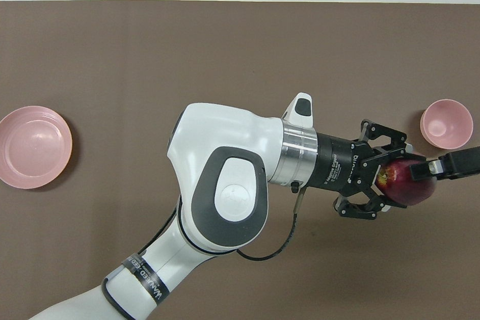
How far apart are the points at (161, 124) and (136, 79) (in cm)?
13.4
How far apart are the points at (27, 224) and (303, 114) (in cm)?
75.0
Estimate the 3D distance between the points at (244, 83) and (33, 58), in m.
0.546
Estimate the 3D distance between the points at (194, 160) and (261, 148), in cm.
8.3
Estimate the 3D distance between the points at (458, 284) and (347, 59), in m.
0.616
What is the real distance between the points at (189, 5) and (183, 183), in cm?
66.3
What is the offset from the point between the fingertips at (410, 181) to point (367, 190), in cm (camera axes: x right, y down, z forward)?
-7.3, 1.0, -2.7
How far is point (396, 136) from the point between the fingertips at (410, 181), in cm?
8.6
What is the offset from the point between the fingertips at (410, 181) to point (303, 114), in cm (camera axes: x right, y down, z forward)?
-16.8, -9.6, -4.9
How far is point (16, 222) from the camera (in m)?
0.836
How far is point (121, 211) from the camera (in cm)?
85.0
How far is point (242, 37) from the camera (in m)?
0.922
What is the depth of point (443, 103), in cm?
86.0
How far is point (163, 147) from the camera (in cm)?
87.6
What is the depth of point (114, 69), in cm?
89.5
